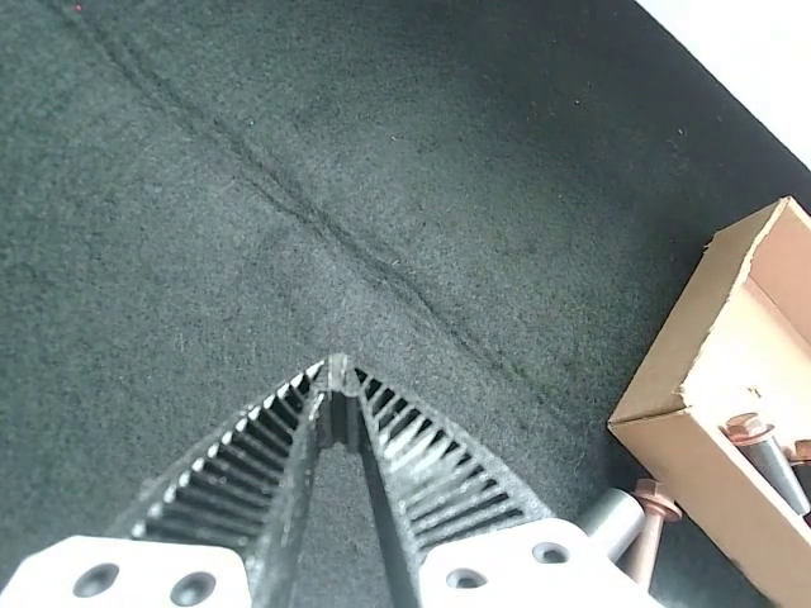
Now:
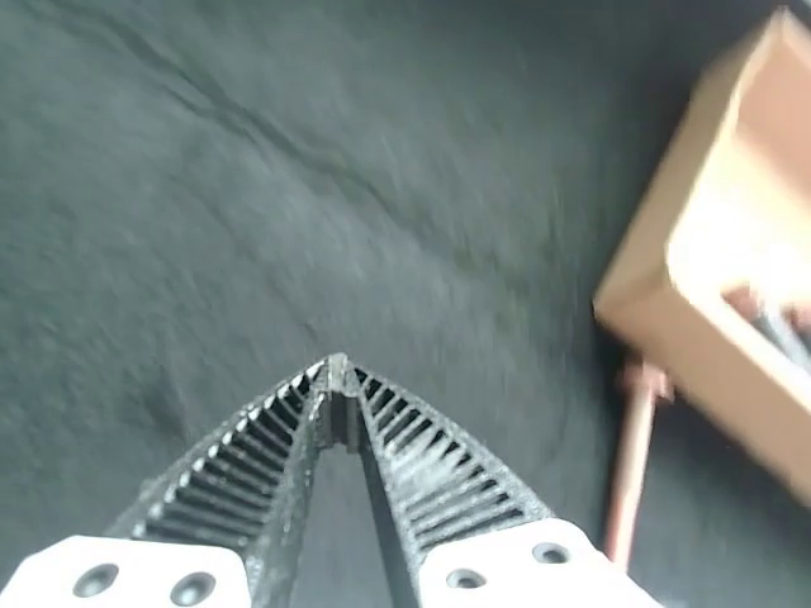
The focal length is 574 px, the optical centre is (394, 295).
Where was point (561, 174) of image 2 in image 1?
[587, 301]
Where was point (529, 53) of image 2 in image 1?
[565, 192]
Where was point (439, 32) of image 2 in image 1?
[489, 165]
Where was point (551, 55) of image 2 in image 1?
[585, 195]
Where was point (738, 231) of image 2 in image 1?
[745, 374]
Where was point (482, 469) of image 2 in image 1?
on the gripper
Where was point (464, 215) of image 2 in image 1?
[498, 327]
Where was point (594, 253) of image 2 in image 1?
[613, 377]
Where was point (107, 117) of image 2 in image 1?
[205, 204]
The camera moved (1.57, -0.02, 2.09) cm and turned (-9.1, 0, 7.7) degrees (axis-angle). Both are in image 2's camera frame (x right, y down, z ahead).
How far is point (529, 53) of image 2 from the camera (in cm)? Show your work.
Match in image 1: (565, 192)
Lens distortion: small
Without the rotation = (565, 192) rotated by (9.1, 0, -7.7) degrees = (551, 71)
Shift in x = 551 − 529 = 22 px
Pixels from centre = 551 − 394 = 157 px
Depth = (focal length × move right − pixels from centre × move ahead) / shift = (574 × 1.57 − 157 × 2.09) / 22 = (901.18 − 328.13) / 22 = 573.05 / 22 = 26.0 cm
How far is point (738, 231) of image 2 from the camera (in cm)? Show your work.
Match in image 1: (745, 374)
Lens distortion: small
Without the rotation = (745, 374) rotated by (9.1, 0, -7.7) degrees = (745, 235)
Shift in x = 745 − 738 = 7 px, too small to triangulate
Depth ≈ 24.5 cm
